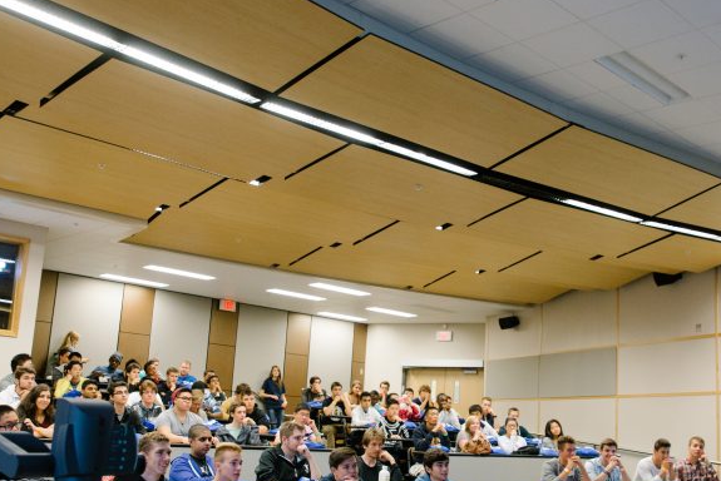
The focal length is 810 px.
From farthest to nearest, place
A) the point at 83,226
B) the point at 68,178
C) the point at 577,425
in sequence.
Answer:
the point at 577,425 → the point at 83,226 → the point at 68,178

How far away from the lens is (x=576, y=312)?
553 inches

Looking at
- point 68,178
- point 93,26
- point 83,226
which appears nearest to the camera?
point 93,26

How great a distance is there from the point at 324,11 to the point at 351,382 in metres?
12.6

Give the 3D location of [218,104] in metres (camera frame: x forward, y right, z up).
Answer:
(7.15, -1.20, 1.17)

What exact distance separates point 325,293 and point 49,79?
829cm

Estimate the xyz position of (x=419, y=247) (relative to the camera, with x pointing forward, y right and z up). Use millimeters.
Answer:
(11361, 845, -99)

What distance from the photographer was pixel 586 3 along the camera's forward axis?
5.65 meters

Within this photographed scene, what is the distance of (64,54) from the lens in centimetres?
642

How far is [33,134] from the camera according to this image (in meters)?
7.80

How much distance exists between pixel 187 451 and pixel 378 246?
15.3 ft

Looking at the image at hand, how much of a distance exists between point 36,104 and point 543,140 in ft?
15.0

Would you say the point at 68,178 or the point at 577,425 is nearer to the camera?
the point at 68,178

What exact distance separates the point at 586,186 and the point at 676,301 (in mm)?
4375

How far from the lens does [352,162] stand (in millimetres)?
8308

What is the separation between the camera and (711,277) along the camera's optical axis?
11.6 meters

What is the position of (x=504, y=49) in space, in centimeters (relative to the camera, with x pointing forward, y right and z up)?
(648, 117, 155)

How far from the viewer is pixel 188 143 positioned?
26.1ft

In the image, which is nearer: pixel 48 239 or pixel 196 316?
pixel 48 239

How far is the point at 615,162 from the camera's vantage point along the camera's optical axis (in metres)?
8.27

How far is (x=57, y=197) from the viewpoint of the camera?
9.56 metres

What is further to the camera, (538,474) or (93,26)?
(538,474)

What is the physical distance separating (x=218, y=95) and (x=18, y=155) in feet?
8.35
